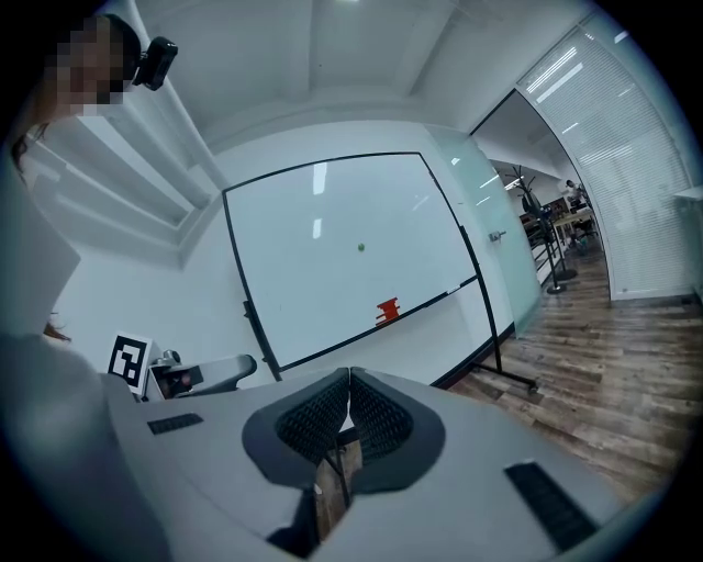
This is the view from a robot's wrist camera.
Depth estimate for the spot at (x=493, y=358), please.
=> 1.15 m
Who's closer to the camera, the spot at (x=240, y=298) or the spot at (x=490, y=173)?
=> The spot at (x=240, y=298)
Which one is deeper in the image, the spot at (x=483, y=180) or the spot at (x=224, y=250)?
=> The spot at (x=483, y=180)
